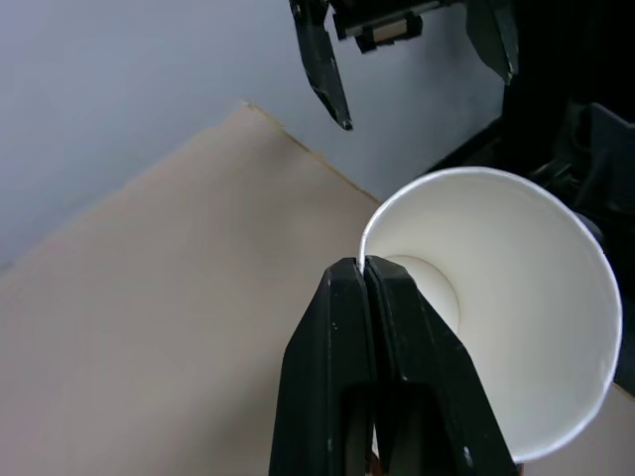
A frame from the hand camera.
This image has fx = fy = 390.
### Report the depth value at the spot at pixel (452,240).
The depth is 0.138 m.

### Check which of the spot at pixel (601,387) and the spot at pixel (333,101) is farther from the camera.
The spot at pixel (333,101) is more distant.

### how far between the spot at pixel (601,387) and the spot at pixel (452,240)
Around 0.063 m.

